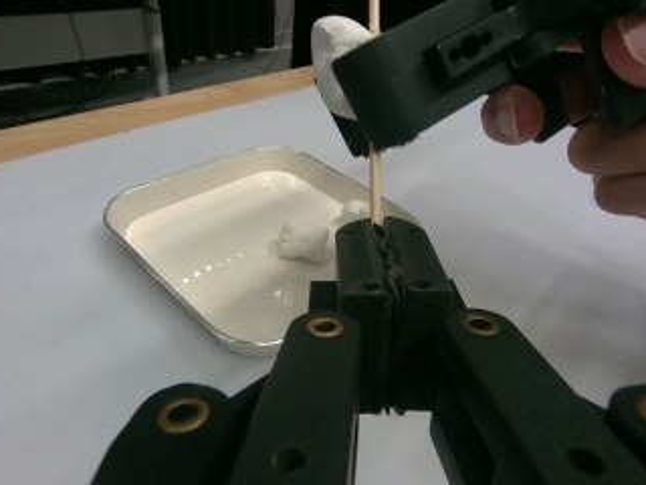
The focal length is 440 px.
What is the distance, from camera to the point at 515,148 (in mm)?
426

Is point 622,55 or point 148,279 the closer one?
point 622,55

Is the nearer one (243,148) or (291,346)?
(291,346)

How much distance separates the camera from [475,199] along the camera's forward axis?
13.54 inches

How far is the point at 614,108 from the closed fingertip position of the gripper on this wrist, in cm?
8.1

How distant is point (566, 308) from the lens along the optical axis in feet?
0.844

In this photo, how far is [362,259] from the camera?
0.302ft

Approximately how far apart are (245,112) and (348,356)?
1.299 feet

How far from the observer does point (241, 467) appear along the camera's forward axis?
4.8cm

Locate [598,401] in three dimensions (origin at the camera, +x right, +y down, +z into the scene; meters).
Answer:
(0.135, 0.077, 0.208)

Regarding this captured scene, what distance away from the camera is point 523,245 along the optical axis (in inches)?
11.90

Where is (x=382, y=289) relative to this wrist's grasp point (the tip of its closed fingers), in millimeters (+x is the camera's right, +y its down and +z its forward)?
(-2, 1, -33)

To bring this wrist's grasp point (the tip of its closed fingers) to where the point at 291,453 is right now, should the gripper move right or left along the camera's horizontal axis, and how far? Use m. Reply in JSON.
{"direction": "left", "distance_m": 0.016}

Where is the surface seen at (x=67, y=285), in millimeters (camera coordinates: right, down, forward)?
(-133, 23, 232)

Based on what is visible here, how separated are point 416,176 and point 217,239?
0.583 feet

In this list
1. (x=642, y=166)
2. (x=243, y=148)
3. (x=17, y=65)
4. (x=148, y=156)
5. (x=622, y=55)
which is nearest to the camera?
(x=622, y=55)

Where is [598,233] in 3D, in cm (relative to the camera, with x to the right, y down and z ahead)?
(20.9, -0.7, 32.5)

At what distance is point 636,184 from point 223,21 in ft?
7.846

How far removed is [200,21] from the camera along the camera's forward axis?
2.109m

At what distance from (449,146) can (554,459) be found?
395mm

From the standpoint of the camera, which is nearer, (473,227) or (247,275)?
(247,275)

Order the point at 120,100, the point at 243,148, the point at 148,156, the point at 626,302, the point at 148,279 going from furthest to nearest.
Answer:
the point at 120,100 → the point at 243,148 → the point at 148,156 → the point at 626,302 → the point at 148,279

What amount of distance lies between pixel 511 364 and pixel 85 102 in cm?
209.0

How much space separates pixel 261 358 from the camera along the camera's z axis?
208mm

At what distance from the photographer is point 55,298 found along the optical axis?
0.225 metres

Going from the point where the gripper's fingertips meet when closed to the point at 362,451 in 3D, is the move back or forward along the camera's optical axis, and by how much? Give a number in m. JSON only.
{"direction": "forward", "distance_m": 0.065}

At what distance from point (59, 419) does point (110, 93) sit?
201.2cm
